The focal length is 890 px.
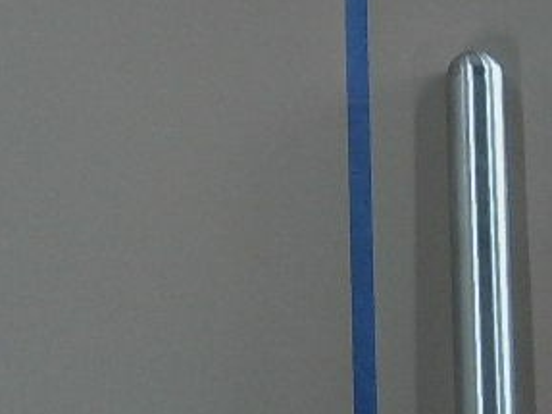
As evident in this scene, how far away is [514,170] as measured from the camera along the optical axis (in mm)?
390

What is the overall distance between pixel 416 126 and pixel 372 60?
35 millimetres

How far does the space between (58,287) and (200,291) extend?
0.060 m

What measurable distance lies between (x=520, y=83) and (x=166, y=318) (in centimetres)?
18.5

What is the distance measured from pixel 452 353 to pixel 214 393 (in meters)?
0.103

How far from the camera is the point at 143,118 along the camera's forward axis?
0.388 m

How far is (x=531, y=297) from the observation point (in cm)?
39.0

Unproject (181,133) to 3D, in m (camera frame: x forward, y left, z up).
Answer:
(0.388, 0.041, 0.032)

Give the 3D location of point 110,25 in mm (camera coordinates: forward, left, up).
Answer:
(387, 72, 79)

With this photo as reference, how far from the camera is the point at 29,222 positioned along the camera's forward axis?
38.8cm

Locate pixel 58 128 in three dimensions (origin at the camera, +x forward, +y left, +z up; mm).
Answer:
(387, 93, 34)

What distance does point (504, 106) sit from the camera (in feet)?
1.248

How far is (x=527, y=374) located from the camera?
39.1 centimetres

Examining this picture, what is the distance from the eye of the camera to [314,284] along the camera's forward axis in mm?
389

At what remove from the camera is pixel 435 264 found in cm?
38.9

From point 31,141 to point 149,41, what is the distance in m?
0.066

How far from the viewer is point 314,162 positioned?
1.275 ft
